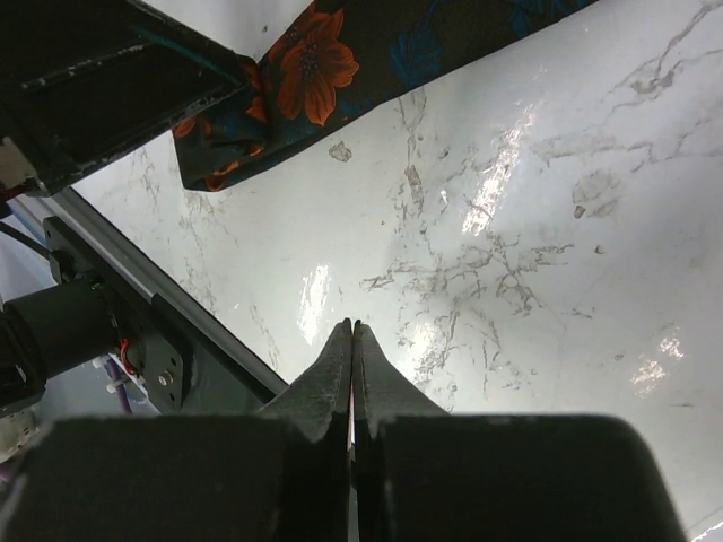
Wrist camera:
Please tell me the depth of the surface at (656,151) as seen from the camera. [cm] Around 11.3 centimetres.
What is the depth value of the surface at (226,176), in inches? Roughly 8.1 inches from the viewpoint.
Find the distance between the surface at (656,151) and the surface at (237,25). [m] Around 0.164 metres.
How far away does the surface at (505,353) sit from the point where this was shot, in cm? 15.9 centimetres from the camera.
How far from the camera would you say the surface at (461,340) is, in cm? 16.9 centimetres or so.
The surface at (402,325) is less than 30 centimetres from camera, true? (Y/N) Y
